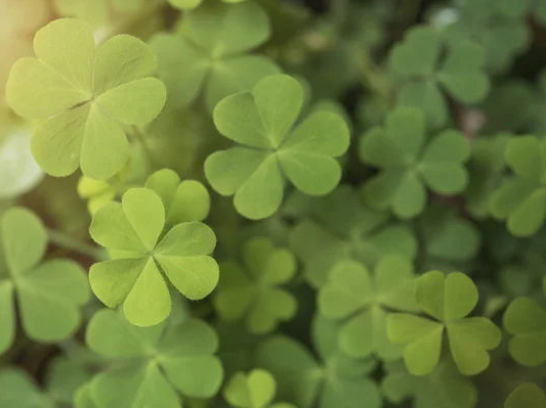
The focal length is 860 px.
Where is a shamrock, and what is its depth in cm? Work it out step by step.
Location: (84, 97)
Endpoints: (74, 171), (88, 26)
Size in the image = sqrt((88 - 74)^2 + (171 - 26)^2) = 146 px
Physical size ≈ 2.1 cm
Distance = focal length * physical size / size in the image = 860 * 2.1 / 146 = 12.4 cm
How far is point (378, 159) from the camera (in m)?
0.152
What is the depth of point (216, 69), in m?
0.149
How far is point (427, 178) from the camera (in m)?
0.151
